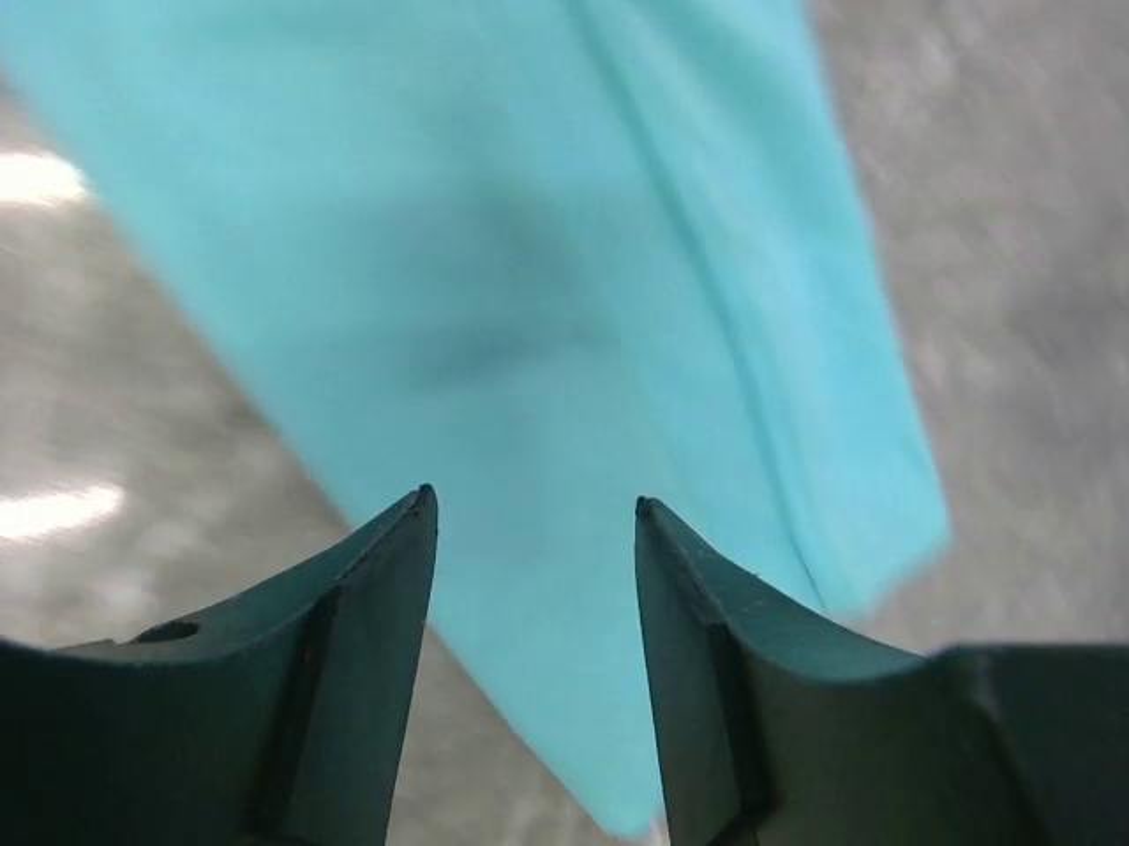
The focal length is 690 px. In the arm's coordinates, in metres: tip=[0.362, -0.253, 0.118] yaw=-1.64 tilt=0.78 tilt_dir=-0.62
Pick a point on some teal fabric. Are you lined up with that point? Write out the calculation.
Teal fabric: at (526, 256)
Going straight down, the gripper lands at: (412, 417)
Offset right in the image ≈ 0.040 m
Offset up in the image ≈ 0.054 m
Image right, in the arm's axes = (cos(yaw), sin(yaw)) = (cos(-1.64), sin(-1.64)) = (-0.069, -0.998)
Image up, in the arm's axes = (-sin(yaw), cos(yaw)) = (0.998, -0.069)
Move = offset right × image right + offset up × image up = 0.040 × (-0.069, -0.998) + 0.054 × (0.998, -0.069) = (0.051, -0.044) m
Goal = tip + move = (0.362, -0.253) + (0.051, -0.044) = (0.413, -0.297) m
Distance to move = √(0.051² + (-0.044)²) = 0.067 m
Lined up (within 0.02 m)? 0.067 ≥ 0.02, so no
